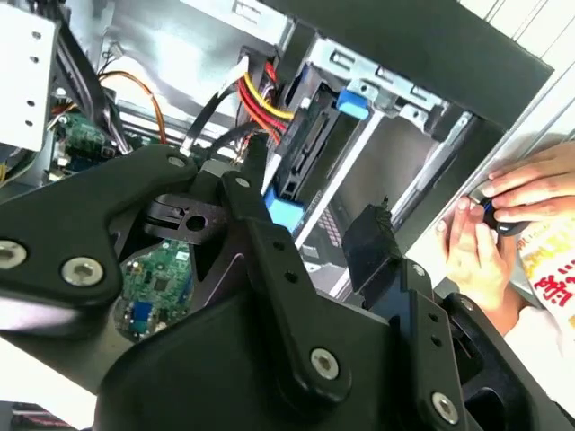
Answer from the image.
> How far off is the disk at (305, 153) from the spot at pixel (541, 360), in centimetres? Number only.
65.7
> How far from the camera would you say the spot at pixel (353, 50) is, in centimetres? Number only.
15.7
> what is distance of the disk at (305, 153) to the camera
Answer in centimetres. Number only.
20.7
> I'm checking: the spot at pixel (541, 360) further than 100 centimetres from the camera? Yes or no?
No
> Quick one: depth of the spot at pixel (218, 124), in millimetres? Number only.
343
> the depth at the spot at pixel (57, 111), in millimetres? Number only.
274
